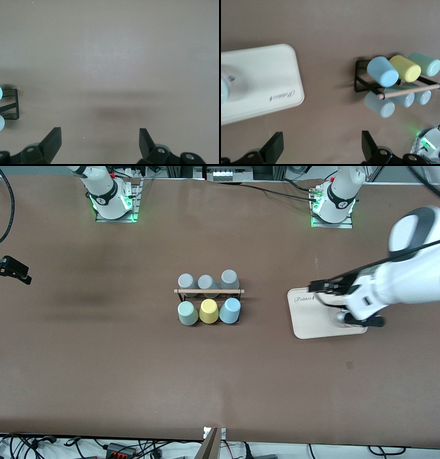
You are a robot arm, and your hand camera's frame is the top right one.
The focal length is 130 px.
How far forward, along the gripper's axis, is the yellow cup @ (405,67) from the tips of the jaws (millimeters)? Looks like 245 millimeters.
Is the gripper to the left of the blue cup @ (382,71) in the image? Yep.
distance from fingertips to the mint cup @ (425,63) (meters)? Roughly 0.428 meters.
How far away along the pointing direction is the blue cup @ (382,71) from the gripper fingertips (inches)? About 8.9 inches.
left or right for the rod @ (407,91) Confirmed: right.
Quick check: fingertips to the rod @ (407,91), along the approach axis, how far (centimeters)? 23.5 centimeters forward.
